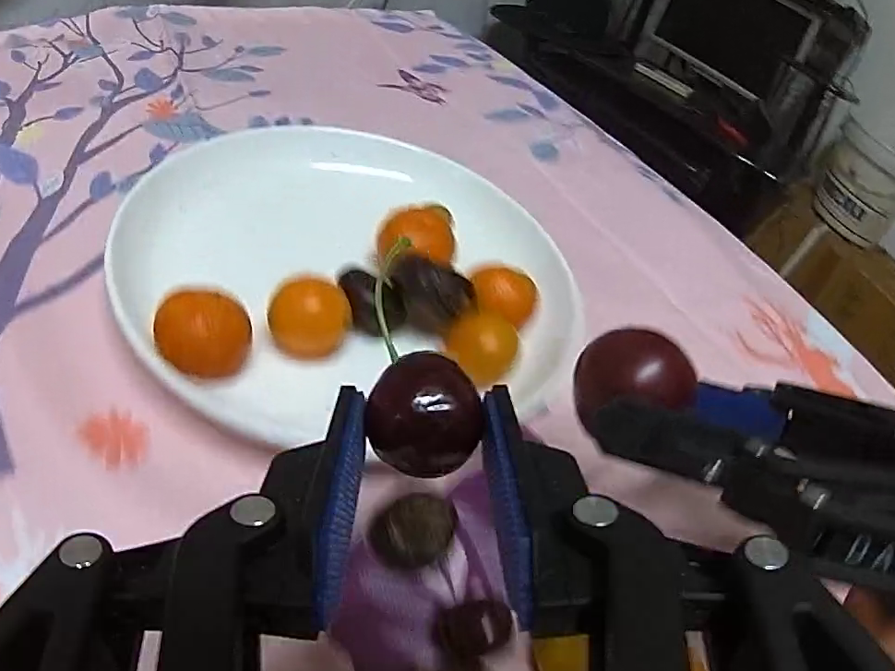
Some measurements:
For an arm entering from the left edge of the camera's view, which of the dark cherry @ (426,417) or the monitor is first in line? The dark cherry
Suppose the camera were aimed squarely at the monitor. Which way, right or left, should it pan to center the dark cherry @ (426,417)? Left
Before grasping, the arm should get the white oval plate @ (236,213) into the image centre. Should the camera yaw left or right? Left
